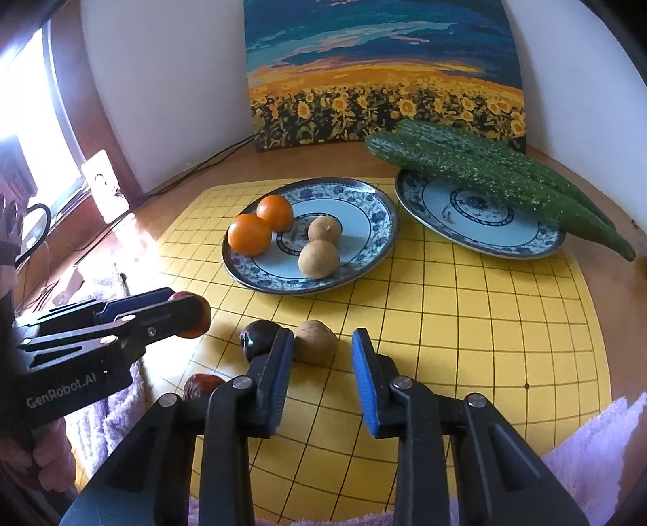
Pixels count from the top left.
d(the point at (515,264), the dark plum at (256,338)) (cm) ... 19
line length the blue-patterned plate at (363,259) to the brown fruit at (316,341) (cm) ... 7
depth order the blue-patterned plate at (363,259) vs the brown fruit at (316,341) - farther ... blue-patterned plate
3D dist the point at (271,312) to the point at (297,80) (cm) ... 39
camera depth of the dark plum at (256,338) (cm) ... 12
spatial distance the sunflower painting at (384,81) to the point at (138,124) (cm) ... 49
